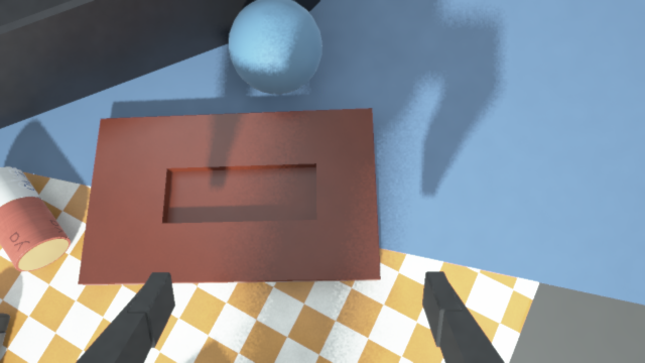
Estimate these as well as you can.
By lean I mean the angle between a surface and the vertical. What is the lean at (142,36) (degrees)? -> 0 deg.
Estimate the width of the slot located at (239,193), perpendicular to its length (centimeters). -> 3.0 centimetres.
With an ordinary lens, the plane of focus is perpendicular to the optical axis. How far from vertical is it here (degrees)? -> 74 deg.
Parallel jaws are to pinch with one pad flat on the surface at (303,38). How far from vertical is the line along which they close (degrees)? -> 48 deg.
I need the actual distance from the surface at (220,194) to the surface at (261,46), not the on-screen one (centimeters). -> 7.9 centimetres.
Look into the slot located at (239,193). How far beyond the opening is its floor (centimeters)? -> 0.6 centimetres.
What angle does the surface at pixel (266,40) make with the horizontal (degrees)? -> 25 deg.
